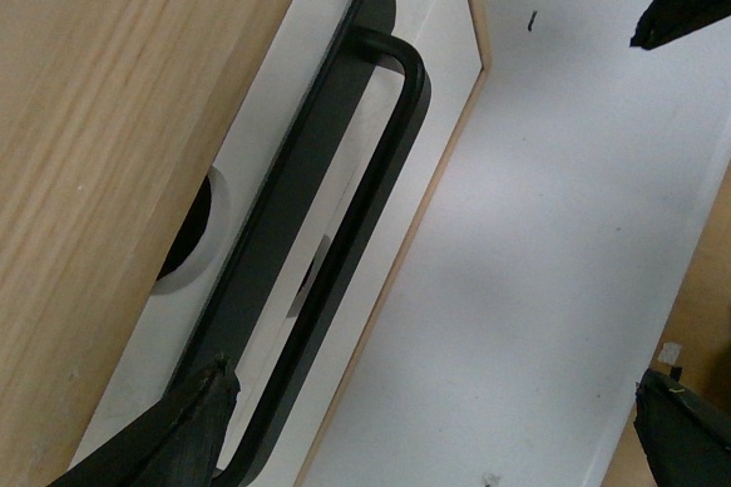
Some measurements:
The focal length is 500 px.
In my own camera frame, to point at the long black bar handle at pixel (386, 50) I have to go up.
Compared with the fingertips, the long black bar handle at pixel (386, 50) sits off to the side by 0.7 cm to the left.
Measured along the approach axis, the fingertips are short of the long black bar handle at pixel (386, 50) by 10.0 cm.
